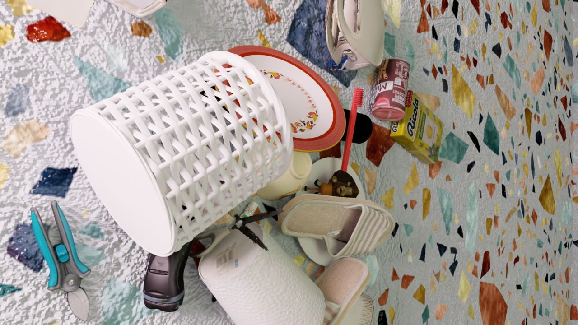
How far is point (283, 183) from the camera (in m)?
0.655
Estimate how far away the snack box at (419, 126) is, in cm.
101.9
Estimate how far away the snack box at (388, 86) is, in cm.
92.1
